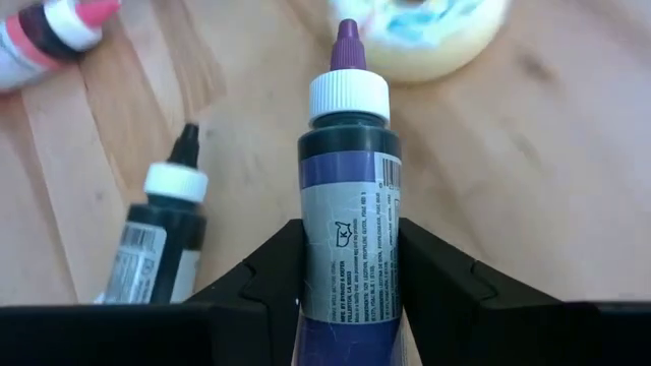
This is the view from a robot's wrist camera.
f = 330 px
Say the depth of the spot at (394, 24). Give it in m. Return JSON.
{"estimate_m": 0.140}
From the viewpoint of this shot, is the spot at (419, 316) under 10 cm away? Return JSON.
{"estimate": true}
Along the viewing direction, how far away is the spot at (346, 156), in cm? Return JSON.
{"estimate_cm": 9.2}
